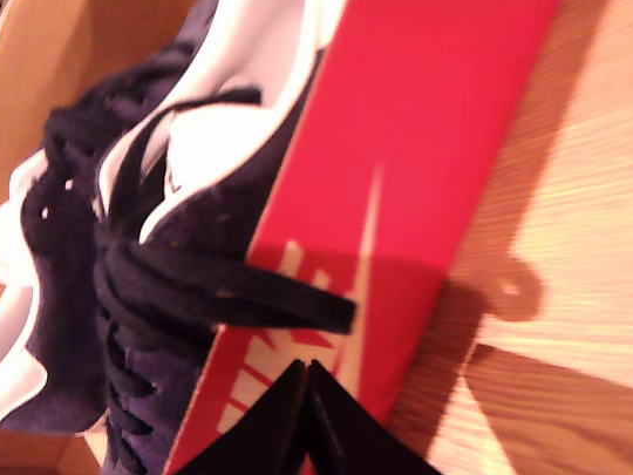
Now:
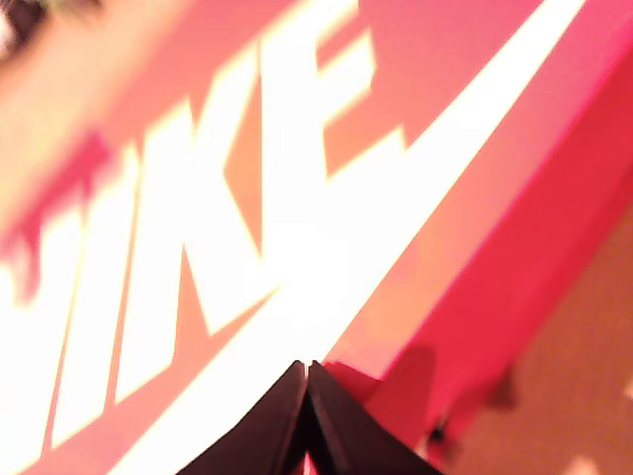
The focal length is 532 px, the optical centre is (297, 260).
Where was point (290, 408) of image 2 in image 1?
on the gripper
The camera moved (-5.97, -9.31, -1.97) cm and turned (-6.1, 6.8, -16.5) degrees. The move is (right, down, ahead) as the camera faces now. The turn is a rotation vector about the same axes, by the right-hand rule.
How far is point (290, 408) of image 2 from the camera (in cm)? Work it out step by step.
Same point in image 1: it moves with the camera, so can't triangulate
Estimated depth ~ 10.3 cm
